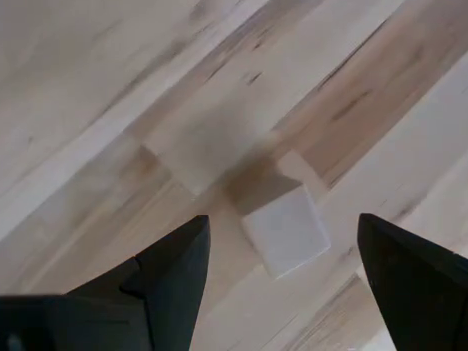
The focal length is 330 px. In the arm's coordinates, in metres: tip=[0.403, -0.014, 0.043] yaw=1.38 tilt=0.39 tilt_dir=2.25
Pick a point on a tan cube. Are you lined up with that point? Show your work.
Tan cube: pixel (287, 229)
Where the gripper would land: (270, 214)
Gap right in the image ≈ 0.007 m
Gap up in the image ≈ -0.006 m
Image right, in the arm's axes = (cos(yaw), sin(yaw)) = (cos(1.38), sin(1.38)) = (0.190, 0.982)
Image up, in the arm's axes = (-sin(yaw), cos(yaw)) = (-0.982, 0.190)
Move = gap right × image right + gap up × image up = 0.007 × (0.190, 0.982) + (-0.006) × (-0.982, 0.190) = (0.007, 0.006) m
Goal = tip + move = (0.403, -0.014) + (0.007, 0.006) = (0.410, -0.008) m
Distance to move = √(0.007² + 0.006²) = 0.009 m
Lined up (within 0.02 m)? 0.009 < 0.02, so yes
